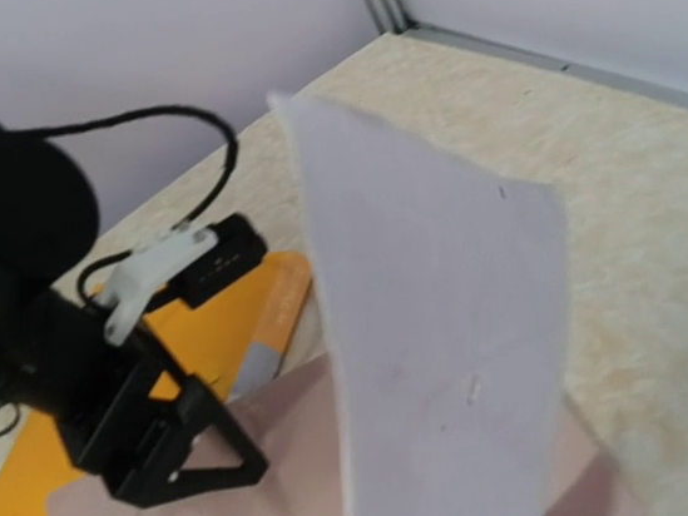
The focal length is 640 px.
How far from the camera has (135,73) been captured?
2.261 ft

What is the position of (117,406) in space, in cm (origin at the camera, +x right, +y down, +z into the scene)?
(-10.2, 6.6, 27.4)

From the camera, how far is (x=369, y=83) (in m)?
0.687

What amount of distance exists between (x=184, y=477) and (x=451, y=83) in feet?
1.505

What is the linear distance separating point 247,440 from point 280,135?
427 millimetres

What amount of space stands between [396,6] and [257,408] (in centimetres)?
59.2

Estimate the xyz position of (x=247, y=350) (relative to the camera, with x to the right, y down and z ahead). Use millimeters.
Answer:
(-65, 62, 423)

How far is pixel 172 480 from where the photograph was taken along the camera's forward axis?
288 millimetres

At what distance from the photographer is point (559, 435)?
0.306 meters

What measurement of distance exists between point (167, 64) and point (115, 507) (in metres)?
0.511

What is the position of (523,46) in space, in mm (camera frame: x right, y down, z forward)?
(186, -221, 637)

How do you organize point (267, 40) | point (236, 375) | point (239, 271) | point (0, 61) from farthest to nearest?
point (267, 40)
point (0, 61)
point (236, 375)
point (239, 271)

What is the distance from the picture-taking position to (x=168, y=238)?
32.9cm

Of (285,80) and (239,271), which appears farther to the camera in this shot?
(285,80)

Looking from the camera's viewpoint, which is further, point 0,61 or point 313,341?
point 0,61

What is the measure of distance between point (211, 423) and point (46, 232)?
12.8 centimetres

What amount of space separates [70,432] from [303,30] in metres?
0.615

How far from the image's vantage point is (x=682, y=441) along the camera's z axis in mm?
275

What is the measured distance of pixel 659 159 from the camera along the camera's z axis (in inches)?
16.38

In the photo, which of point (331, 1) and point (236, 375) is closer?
point (236, 375)

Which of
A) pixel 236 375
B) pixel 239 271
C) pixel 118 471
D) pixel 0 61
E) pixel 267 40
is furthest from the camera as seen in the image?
pixel 267 40

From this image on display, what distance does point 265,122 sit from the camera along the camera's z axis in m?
0.725

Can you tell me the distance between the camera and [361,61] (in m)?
0.737
